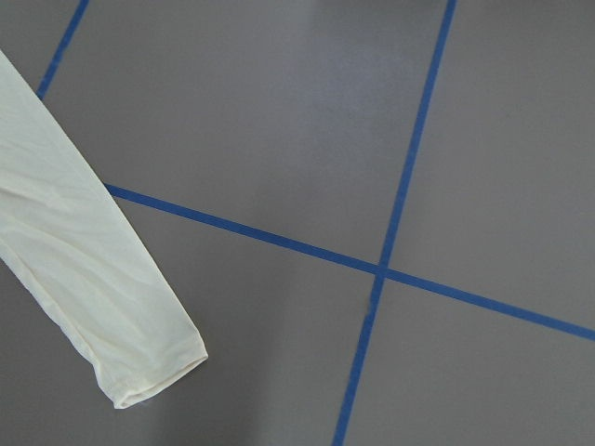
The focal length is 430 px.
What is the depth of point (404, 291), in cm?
42.9
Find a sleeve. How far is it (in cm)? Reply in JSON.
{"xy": [69, 243], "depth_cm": 43.1}
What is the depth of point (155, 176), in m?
0.448
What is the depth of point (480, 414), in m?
0.408
